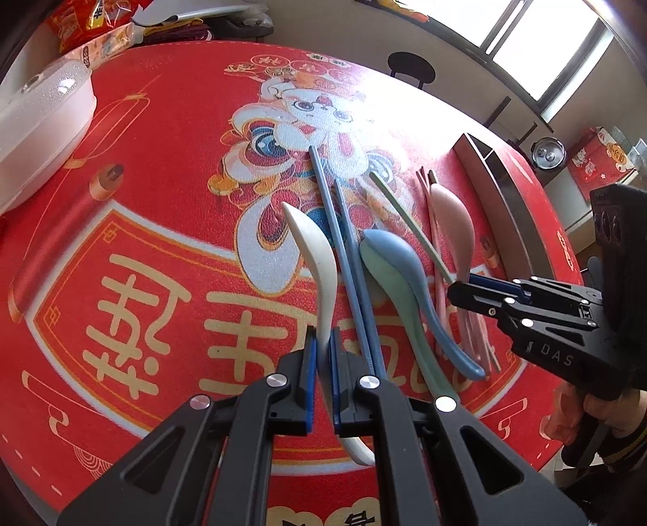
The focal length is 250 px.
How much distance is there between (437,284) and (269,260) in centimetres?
14.2

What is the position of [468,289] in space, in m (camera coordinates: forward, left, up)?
(0.151, -0.101, -0.014)

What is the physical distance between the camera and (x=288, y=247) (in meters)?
0.18

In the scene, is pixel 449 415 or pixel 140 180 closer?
pixel 449 415

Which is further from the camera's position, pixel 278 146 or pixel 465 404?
pixel 278 146

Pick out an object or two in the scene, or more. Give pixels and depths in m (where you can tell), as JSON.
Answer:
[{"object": "green spoon", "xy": [388, 279], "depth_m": 0.171}, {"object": "white spoon", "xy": [317, 259]}, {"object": "blue spoon", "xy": [404, 267], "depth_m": 0.168}]

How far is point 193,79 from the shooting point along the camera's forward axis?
251 millimetres

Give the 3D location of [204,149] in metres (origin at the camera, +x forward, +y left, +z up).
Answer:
(0.197, 0.110, 0.113)

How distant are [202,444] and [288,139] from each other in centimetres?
25.8

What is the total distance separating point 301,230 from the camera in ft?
0.39

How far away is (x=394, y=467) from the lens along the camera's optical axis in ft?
0.14

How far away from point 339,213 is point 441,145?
0.906 ft

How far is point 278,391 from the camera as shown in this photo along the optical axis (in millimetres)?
75

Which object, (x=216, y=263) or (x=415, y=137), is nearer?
(x=216, y=263)

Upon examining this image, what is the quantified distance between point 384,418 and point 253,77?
42.2 cm

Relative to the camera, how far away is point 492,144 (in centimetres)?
48.0

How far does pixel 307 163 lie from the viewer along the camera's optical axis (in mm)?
223

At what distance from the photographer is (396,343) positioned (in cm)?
16.9
